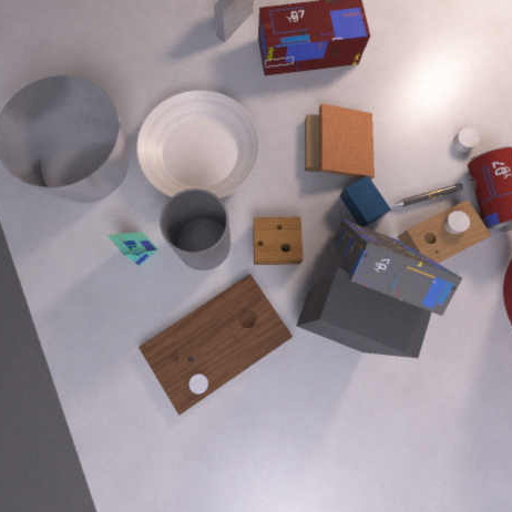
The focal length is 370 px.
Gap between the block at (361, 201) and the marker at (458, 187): 17 mm
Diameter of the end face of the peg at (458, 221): 33 mm
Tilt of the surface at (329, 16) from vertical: 90 deg
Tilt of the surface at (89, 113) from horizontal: 78 deg
